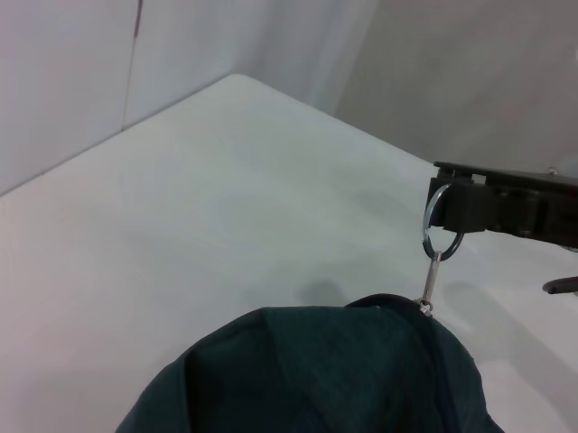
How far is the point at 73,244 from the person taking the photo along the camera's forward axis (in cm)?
42.9

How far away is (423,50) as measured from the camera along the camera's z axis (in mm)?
1280

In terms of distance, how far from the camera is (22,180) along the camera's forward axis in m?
0.463

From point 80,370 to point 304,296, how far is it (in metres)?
0.188

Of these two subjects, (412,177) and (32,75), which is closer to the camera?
(32,75)

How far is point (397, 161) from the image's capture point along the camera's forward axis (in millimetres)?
715

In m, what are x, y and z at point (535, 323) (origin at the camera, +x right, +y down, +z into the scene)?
(0.242, 0.101, 0.534)

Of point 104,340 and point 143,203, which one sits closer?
point 104,340

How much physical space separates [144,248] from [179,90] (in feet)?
0.811

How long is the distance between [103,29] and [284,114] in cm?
30.8

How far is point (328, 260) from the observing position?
0.511m

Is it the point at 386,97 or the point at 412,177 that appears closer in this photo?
the point at 412,177

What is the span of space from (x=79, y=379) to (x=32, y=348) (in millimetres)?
37

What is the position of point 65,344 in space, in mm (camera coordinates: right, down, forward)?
(-141, 82, 361)

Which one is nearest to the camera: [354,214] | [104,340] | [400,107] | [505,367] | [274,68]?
[104,340]

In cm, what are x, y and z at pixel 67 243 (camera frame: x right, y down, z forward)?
(-16.6, 1.9, 42.8)

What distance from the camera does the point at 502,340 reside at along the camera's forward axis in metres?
0.499

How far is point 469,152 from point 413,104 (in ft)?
0.590

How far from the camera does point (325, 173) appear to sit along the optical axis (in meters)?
0.633

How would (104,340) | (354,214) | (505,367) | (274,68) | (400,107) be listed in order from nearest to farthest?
(104,340)
(505,367)
(354,214)
(274,68)
(400,107)

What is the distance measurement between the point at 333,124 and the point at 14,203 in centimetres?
42.7

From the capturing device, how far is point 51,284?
1.292 ft

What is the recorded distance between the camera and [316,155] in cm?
65.9
